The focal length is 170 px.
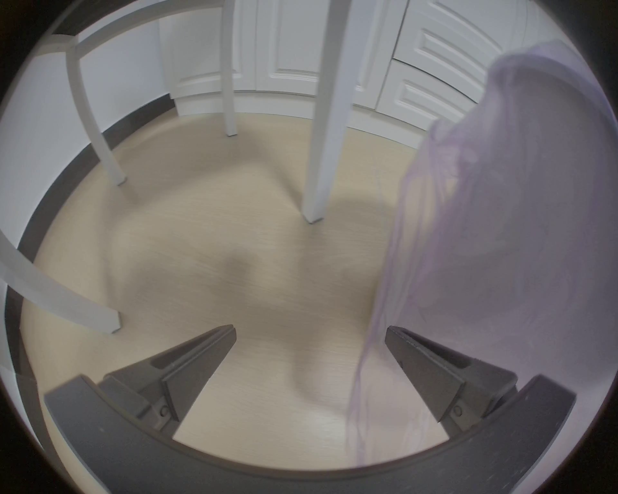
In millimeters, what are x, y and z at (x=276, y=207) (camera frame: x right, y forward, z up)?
(-49, 256, 63)

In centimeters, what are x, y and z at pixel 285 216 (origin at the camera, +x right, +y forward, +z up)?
(-3.5, 24.9, 4.7)

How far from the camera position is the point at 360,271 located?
215 millimetres

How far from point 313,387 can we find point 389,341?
0.112m

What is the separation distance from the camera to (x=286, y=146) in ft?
1.210

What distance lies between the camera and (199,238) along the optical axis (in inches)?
8.36

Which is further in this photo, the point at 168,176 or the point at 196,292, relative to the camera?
the point at 168,176

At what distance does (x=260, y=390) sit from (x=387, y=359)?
0.144m

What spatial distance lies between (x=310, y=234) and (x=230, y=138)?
0.374m

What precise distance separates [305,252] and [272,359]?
134 millimetres

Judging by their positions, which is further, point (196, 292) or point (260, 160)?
point (260, 160)

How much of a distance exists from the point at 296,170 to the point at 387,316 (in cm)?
30.0

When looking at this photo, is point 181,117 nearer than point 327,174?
No

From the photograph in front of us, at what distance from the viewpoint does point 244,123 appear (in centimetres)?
43.8

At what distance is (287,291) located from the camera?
19.1cm

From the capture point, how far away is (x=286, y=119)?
0.481 metres

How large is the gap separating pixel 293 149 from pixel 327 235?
0.855 feet

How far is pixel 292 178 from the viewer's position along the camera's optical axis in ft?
0.987

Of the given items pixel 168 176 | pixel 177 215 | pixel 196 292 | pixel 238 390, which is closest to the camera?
pixel 238 390

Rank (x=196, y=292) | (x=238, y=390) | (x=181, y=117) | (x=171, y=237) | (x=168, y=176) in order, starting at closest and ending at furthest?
(x=238, y=390) → (x=196, y=292) → (x=171, y=237) → (x=168, y=176) → (x=181, y=117)

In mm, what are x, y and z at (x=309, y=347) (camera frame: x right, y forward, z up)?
(1, 161, -106)

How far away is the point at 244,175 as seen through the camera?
0.960 ft

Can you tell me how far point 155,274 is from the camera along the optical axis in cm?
17.5
